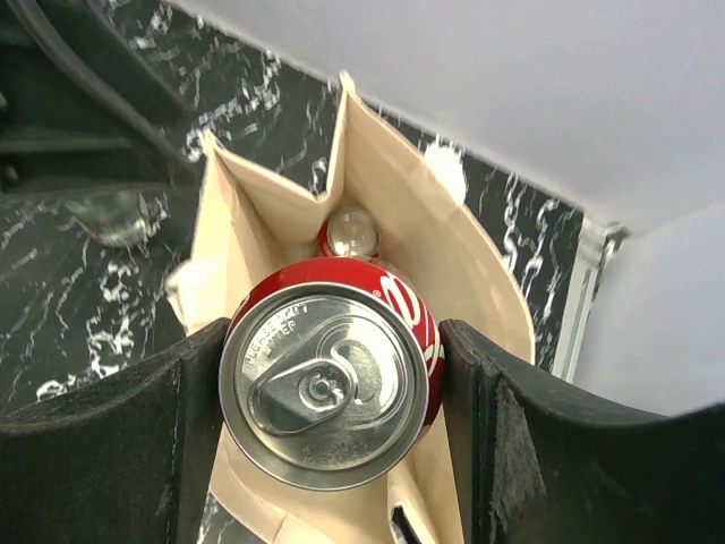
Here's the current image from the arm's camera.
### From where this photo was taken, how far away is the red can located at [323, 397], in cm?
11.1 cm

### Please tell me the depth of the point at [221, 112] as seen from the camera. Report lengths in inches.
22.5 in

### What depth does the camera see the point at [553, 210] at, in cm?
66.3 cm

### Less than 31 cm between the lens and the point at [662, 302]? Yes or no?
No

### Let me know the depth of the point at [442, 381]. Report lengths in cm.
13.2 cm

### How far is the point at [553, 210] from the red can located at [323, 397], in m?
0.637 m

